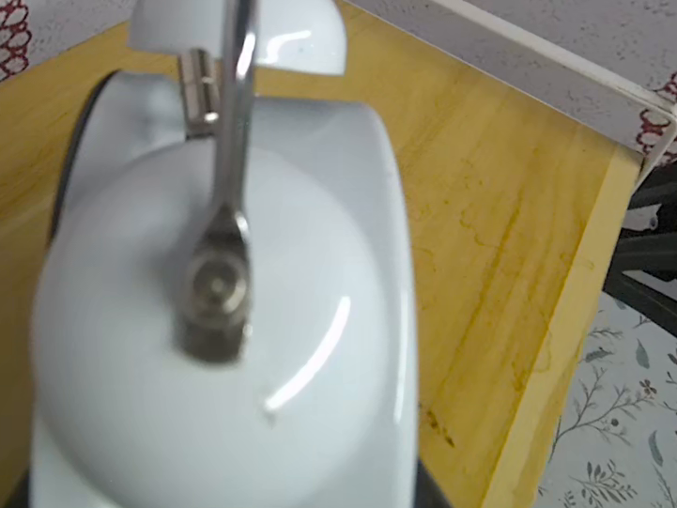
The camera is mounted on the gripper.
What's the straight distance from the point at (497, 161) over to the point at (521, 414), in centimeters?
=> around 10 cm
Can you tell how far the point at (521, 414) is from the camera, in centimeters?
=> around 18 cm
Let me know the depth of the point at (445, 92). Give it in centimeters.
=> around 26 cm
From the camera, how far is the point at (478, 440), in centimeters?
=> around 17 cm
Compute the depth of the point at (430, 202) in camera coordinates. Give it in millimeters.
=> around 220 mm
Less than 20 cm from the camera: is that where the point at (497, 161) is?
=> no
